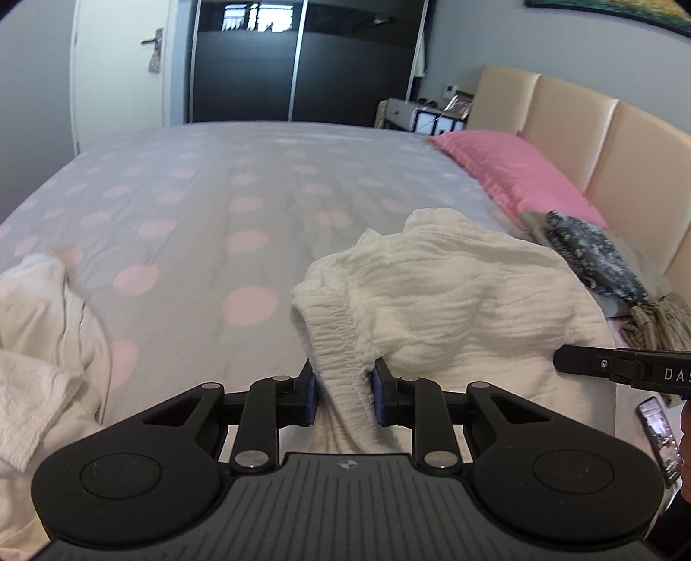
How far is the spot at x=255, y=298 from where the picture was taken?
40.4 cm
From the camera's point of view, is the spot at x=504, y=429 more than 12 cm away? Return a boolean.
false
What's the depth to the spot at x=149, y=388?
27.3 cm
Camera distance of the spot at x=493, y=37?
138.5 cm
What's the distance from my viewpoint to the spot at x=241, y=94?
196.5 cm
